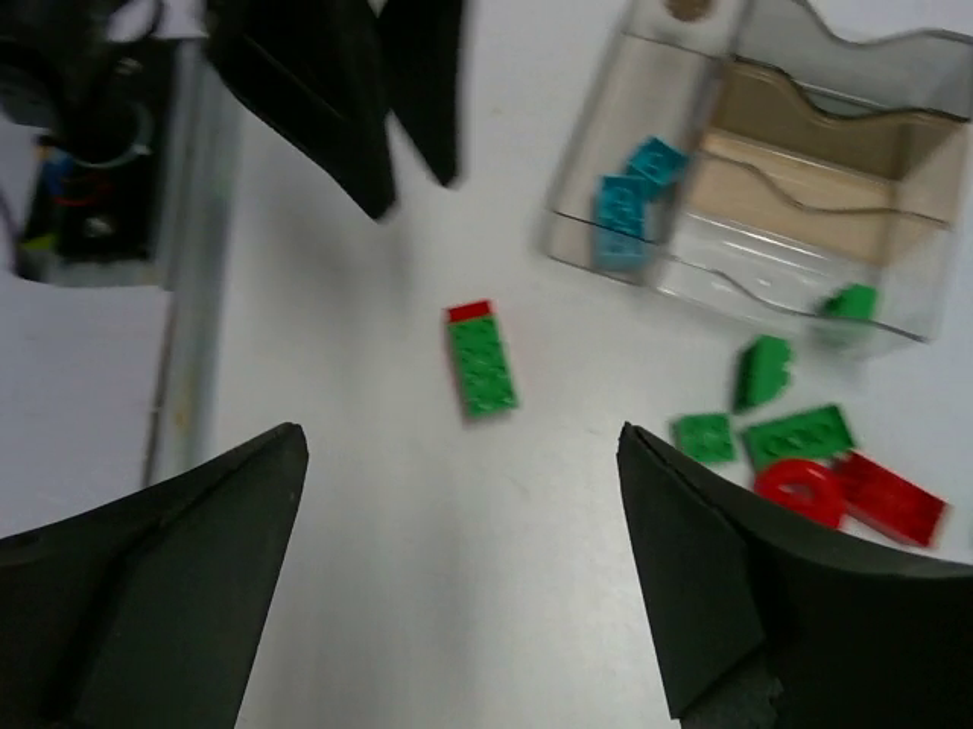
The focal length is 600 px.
Q: Is the small green lego seen at x=762, y=372 the wrong answer to 'which is more to the left in this image, the small green lego seen at x=762, y=372 or the green brick seen at x=478, y=357?'
A: Yes
Q: Suppose the green brick seen at x=478, y=357 is pushed on its right side, camera view. Does it slide toward the red lego seen at x=884, y=500?
A: No
Q: If fog creeps into the image from the top edge, which of the red lego seen at x=884, y=500 or the small green lego seen at x=762, y=372 is swallowed first?
A: The small green lego
